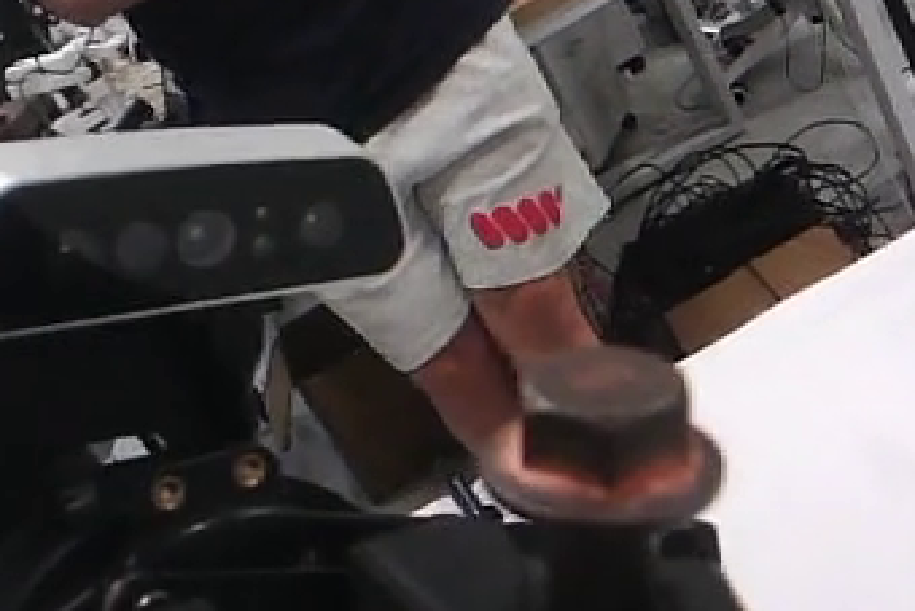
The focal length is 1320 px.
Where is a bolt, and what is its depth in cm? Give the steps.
Pixel: (606, 410)
Edges: (526, 418), (687, 418)
Span in the image = 687 - 526 = 161 px
Real span ≈ 1.2 cm
Depth = focal length · real span / span in the image = 1320 · 1.2 / 161 = 9.8 cm
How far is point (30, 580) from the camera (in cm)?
20.4
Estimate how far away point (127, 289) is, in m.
0.20
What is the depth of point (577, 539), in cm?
10.0
